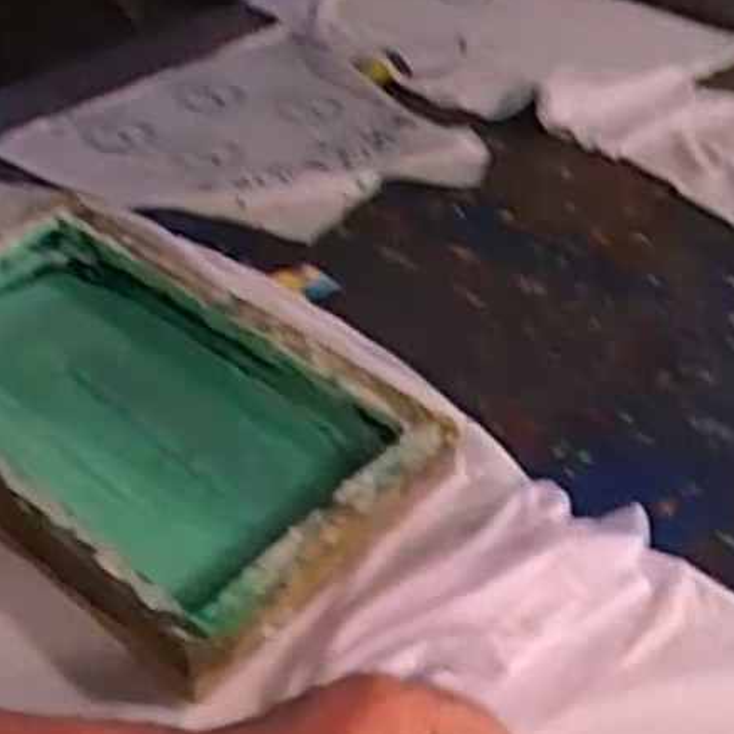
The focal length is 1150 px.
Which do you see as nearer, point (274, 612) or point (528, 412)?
point (274, 612)

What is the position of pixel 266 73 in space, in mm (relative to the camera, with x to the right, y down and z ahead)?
(-109, -319, 1231)

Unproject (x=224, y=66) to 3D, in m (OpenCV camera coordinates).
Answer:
(-0.157, -0.330, 1.244)

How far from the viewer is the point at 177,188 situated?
1040 mm

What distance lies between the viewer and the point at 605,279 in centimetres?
99.1

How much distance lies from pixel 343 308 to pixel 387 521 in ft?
0.887

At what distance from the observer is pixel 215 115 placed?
3.946 feet

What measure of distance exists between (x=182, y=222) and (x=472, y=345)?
0.294m

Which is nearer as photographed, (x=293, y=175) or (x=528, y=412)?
(x=528, y=412)

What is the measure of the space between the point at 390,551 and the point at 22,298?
0.377 meters

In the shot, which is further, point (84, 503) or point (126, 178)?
point (126, 178)

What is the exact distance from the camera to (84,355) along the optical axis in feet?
2.820

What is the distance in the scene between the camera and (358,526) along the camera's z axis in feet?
2.301

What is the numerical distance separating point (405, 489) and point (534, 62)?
85.7 centimetres

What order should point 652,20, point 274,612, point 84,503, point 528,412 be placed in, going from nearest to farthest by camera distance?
point 274,612, point 84,503, point 528,412, point 652,20

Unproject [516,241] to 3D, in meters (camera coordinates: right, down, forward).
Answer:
(0.134, -0.113, 1.027)

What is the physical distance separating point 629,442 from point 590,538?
0.181m

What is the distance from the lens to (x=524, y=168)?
3.650 ft

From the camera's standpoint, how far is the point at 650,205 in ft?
3.584

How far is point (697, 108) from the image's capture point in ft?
3.917

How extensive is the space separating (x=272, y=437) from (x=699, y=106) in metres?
0.654

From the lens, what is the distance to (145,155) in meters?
1.094

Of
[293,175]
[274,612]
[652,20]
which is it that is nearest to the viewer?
[274,612]
